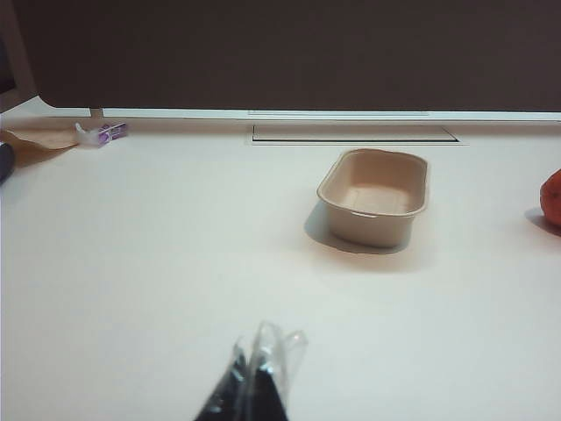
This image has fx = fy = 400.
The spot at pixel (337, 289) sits 0.356 metres from the camera.
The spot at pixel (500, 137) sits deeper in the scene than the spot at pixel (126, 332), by 0.436 metres.
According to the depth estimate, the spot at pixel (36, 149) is 0.618 metres from the camera.
